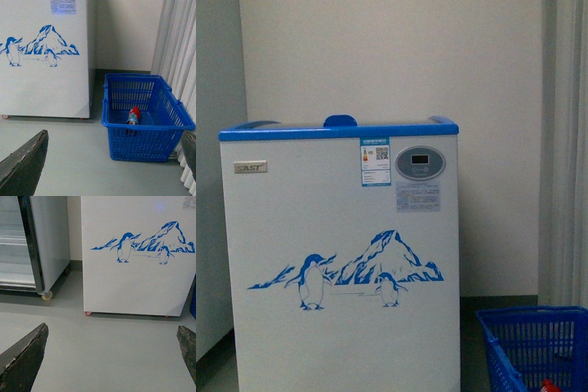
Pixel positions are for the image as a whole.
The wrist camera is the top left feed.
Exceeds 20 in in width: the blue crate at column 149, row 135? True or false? false
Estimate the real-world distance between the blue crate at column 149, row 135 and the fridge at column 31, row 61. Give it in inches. 23.9 in
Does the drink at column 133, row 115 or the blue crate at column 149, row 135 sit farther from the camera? the drink
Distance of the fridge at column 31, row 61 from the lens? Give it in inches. 29.1 in
